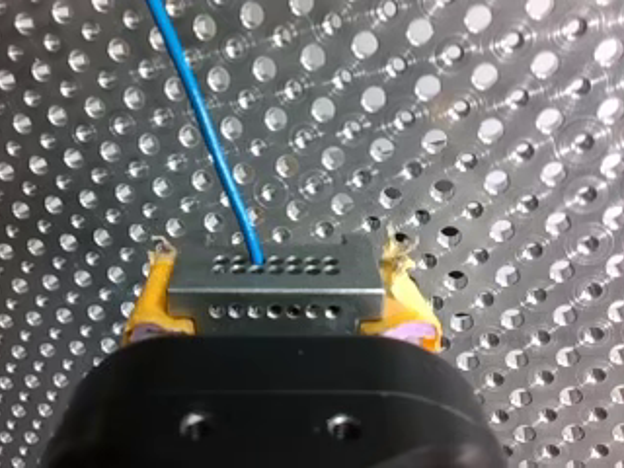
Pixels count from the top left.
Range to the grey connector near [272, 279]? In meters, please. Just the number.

0.12

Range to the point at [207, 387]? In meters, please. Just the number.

0.08

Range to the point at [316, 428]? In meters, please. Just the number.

0.07

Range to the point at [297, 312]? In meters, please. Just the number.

0.12

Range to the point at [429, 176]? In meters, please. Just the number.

0.24

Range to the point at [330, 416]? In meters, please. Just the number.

0.07

